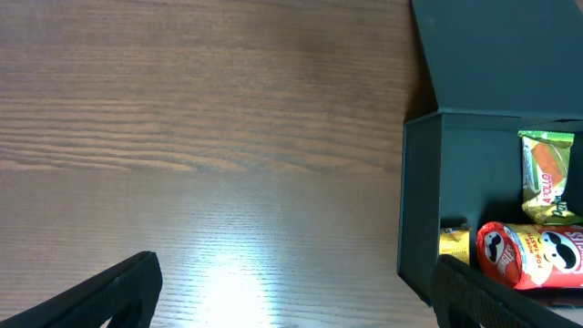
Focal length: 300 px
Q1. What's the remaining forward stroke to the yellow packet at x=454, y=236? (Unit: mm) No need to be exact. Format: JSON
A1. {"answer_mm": 187}

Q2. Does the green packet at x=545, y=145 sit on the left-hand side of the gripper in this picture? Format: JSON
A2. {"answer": false}

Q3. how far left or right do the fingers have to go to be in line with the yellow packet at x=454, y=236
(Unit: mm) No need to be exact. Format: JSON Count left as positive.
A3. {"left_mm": -177}

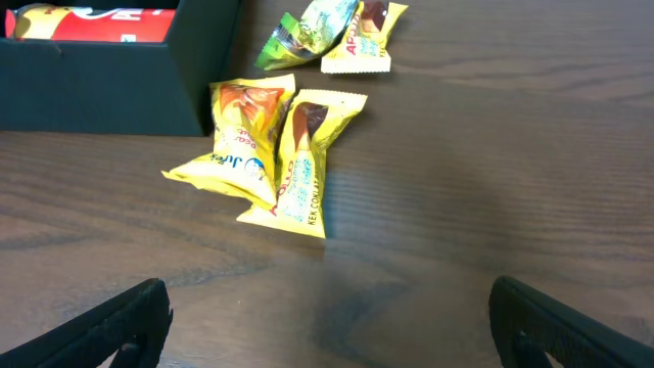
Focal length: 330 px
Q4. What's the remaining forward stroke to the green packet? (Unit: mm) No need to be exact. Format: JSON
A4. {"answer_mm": 209}

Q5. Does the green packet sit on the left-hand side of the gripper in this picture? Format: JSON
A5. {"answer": true}

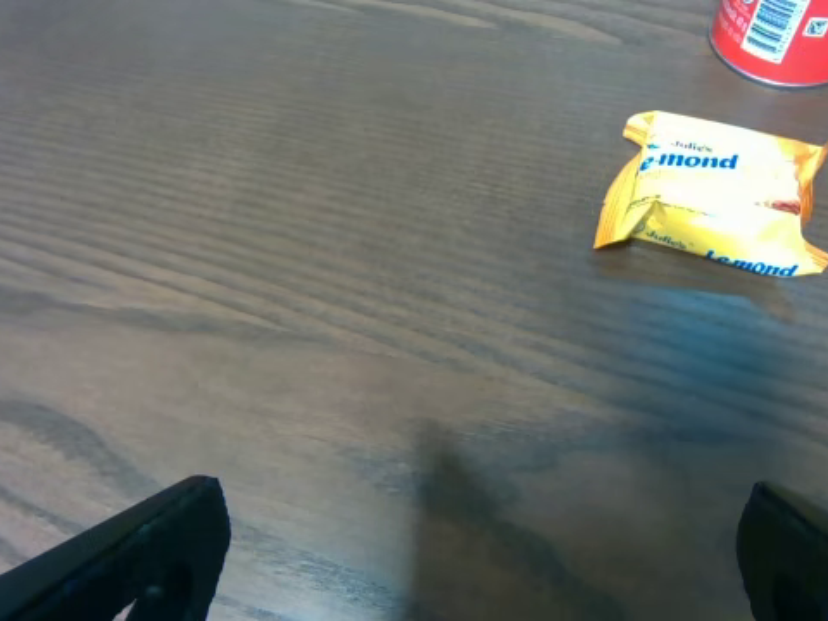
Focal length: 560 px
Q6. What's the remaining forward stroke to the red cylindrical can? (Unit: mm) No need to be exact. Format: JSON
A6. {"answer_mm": 181}

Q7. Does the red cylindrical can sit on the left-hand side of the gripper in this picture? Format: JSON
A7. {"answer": false}

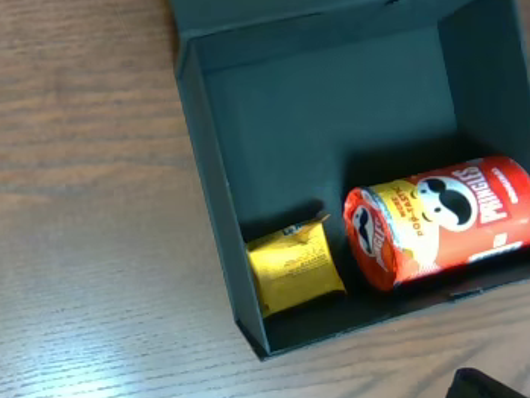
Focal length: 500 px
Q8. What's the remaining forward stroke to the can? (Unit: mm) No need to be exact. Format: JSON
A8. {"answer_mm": 194}

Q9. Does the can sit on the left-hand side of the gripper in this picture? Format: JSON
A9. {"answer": false}

